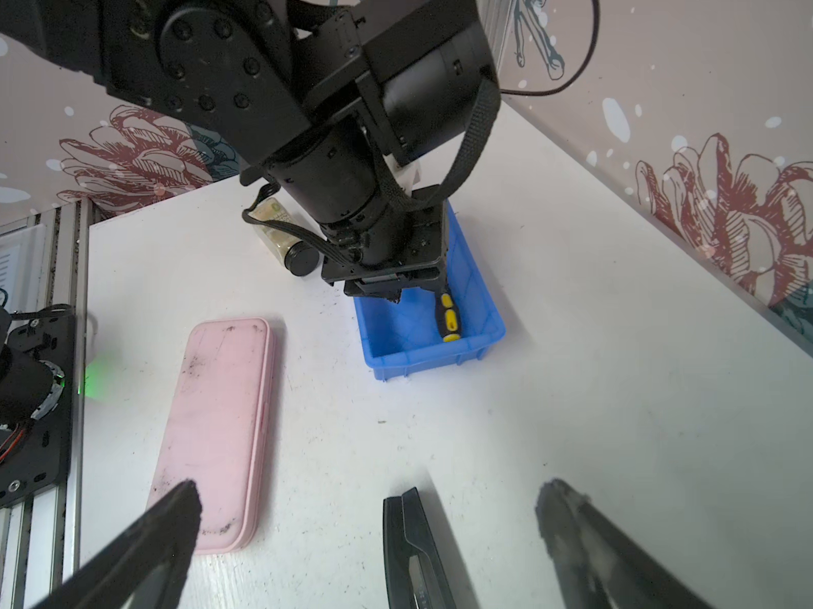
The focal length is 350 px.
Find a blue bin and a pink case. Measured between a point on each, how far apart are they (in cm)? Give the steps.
Blue bin: at (412, 332), depth: about 38.6 cm
Pink case: at (214, 438), depth: about 31.4 cm
Offset across the image: about 20.7 cm
Depth offset = 38.6 - 31.4 = 7.2 cm
Total distance = sqrt(offset across the image^2 + depth offset^2) = sqrt(20.7^2 + 7.2^2) = 21.9 cm
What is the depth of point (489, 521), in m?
0.29
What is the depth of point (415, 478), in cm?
31.3
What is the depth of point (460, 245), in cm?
37.8
